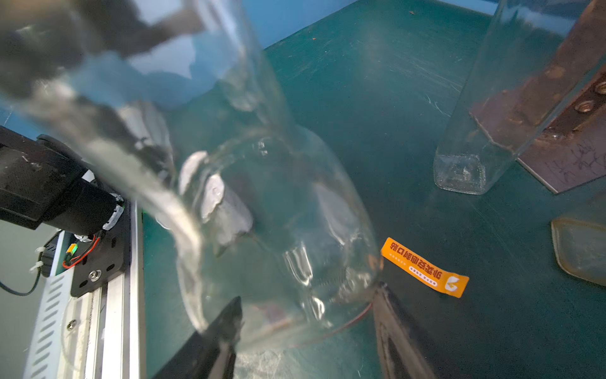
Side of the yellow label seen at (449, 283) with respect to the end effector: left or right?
Right.

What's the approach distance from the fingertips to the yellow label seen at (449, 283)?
7.7 cm.

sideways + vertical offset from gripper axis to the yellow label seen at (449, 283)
13.7 cm right / 8.4 cm down.

